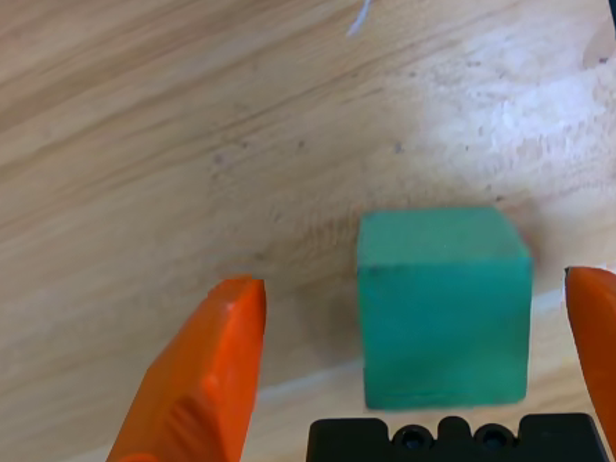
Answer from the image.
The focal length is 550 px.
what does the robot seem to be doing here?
it seems to be lining up its gripper to pick up a block.
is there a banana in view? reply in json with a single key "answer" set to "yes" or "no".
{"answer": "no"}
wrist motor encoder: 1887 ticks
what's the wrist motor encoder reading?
the wrist motor encoder reads 1887 ticks.
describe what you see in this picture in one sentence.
a green cube sits on a light wooden surface between two orange gripper fingers, with a black part at the bottom edge.
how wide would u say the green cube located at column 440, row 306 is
Probably around 3.9 cm.
